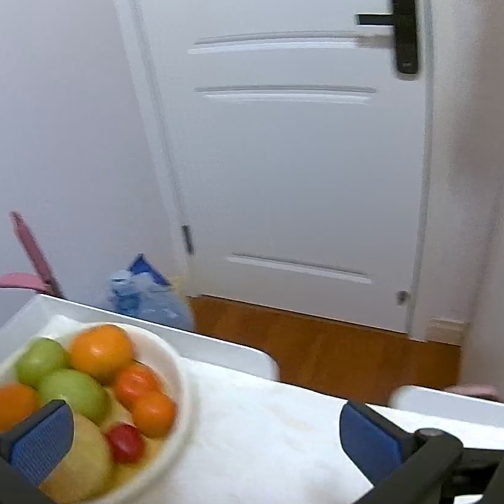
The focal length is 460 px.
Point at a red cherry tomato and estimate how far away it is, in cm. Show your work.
Pixel: (124, 439)
Edges: (119, 423), (132, 463)
Size in pixels = √((132 − 119)² + (463 − 423)²) = 42 px
Real size ≈ 3.2 cm
Distance from the camera = focal length × real size ÷ size in pixels = 460 × 3.2 ÷ 42 = 35.0 cm
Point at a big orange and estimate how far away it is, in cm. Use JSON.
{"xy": [100, 351], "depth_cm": 38.0}
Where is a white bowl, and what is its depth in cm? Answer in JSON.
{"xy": [151, 349], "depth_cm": 40.8}
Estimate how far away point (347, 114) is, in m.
1.025
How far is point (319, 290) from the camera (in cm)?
143.3
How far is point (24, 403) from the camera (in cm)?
34.2
